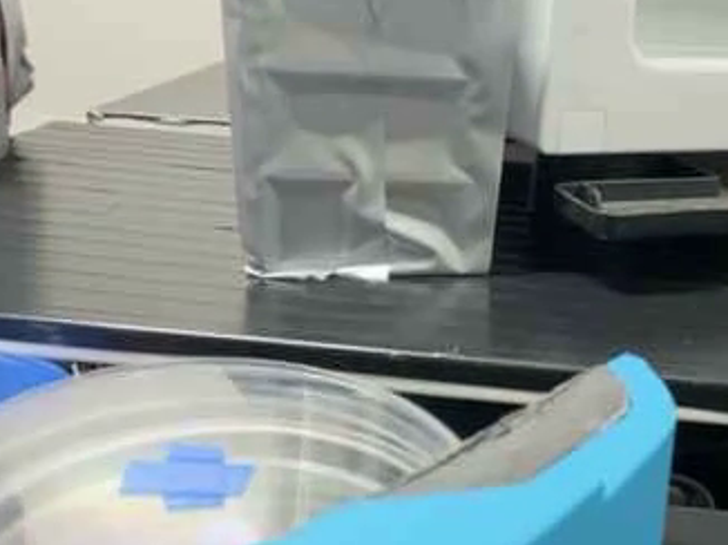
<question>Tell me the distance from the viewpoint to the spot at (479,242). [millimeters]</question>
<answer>approximately 345 millimeters</answer>
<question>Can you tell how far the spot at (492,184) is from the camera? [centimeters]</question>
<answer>approximately 33.7 centimeters</answer>
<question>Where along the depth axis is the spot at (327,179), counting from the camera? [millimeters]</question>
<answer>approximately 338 millimeters</answer>
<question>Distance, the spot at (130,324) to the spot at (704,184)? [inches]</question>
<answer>approximately 8.6 inches</answer>
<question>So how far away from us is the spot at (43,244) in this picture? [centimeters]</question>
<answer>approximately 38.3 centimeters</answer>
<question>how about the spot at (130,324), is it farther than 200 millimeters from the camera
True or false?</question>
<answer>true</answer>
